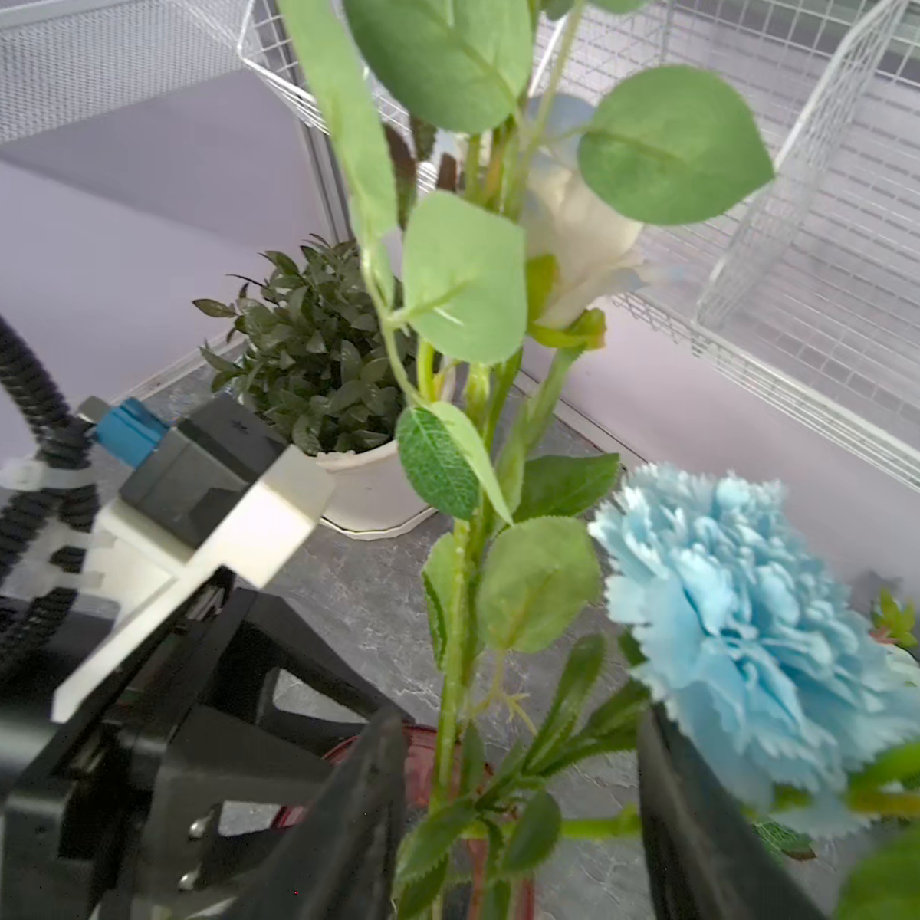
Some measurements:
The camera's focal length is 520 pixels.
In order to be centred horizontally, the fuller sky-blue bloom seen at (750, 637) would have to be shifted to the left.
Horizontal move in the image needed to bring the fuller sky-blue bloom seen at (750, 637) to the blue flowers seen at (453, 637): left.
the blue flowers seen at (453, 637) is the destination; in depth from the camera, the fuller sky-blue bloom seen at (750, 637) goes farther
